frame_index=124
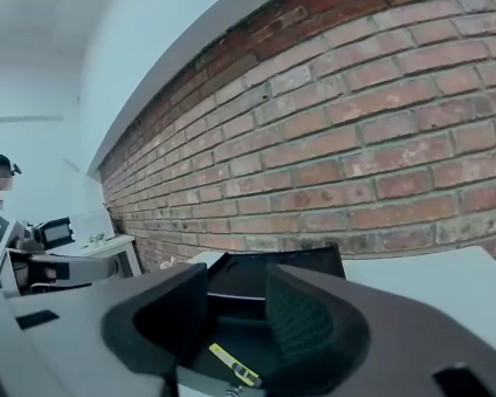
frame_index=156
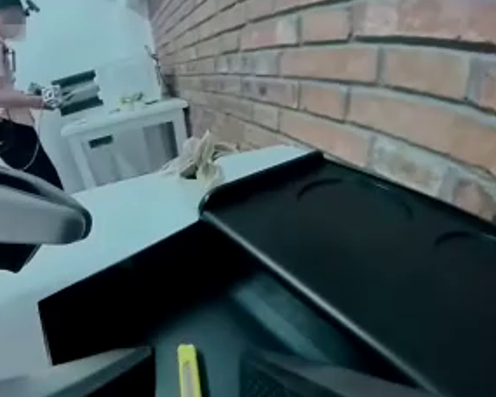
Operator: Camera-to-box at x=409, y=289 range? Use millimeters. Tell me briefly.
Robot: 119mm or so.
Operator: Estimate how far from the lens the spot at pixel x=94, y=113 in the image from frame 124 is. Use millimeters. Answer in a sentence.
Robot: It's 921mm away.
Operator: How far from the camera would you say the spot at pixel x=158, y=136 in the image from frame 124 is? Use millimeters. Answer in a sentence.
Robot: I'd estimate 730mm.
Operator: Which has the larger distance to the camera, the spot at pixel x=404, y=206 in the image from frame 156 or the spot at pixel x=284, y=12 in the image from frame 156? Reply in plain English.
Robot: The spot at pixel x=284, y=12 in the image from frame 156, I'd say.
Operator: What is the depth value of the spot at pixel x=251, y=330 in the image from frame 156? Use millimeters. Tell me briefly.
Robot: 174mm.
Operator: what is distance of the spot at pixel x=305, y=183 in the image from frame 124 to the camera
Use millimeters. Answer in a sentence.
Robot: It's roughly 412mm from the lens.
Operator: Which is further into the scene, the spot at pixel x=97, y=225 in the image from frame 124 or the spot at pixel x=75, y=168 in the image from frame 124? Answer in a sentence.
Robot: The spot at pixel x=75, y=168 in the image from frame 124 is further away.
